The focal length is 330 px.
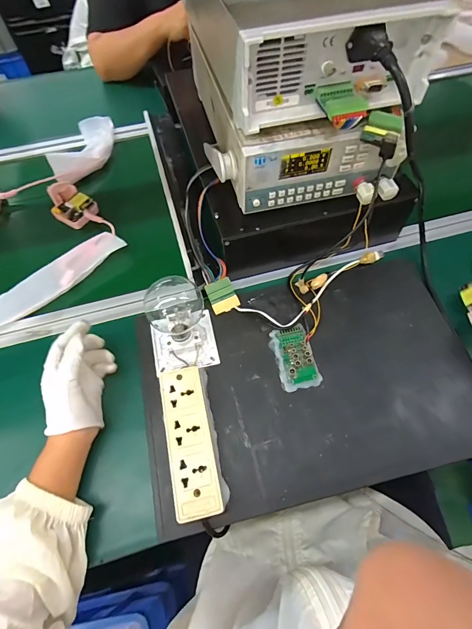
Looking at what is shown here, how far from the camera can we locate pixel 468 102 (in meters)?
1.212

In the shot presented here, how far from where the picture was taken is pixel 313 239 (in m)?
0.580

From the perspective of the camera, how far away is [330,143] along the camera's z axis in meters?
0.388

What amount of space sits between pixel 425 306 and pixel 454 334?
5.5cm

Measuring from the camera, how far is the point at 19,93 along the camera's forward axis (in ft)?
3.061

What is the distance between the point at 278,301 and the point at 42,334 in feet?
1.165

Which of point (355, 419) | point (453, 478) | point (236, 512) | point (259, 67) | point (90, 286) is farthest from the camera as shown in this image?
point (453, 478)

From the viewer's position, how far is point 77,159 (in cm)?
64.7

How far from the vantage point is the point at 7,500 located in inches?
13.45

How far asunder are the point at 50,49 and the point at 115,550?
9.190 feet

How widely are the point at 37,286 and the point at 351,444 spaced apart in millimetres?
503

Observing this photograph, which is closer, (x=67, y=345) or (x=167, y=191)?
(x=67, y=345)

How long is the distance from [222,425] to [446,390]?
299mm

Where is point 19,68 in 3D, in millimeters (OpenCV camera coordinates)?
(-1380, -1568, 2120)

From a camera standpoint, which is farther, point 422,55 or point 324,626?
point 422,55

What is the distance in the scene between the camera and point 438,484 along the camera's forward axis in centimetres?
104.0

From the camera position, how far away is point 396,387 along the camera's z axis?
44.7cm

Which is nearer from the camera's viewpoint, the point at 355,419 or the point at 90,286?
the point at 355,419

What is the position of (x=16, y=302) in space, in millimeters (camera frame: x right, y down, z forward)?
(-328, -19, 497)

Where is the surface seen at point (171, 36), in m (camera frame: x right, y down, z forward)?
(-0.138, -0.599, 0.715)

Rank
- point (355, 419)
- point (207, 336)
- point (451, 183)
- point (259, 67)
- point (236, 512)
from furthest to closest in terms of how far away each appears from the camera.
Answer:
point (451, 183), point (207, 336), point (355, 419), point (236, 512), point (259, 67)

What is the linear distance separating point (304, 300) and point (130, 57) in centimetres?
70.3

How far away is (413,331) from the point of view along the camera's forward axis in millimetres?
477
